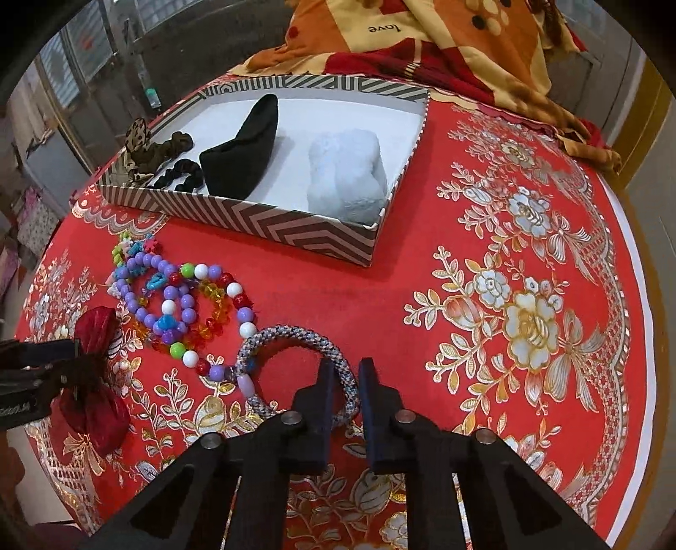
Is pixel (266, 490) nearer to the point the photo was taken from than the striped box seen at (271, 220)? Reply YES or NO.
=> YES
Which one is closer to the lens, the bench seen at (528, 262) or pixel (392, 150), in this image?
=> the bench seen at (528, 262)
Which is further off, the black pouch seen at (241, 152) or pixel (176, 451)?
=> the black pouch seen at (241, 152)
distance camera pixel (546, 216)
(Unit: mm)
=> 172 mm
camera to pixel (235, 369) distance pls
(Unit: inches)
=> 4.8 in
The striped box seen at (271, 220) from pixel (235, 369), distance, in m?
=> 0.083 m
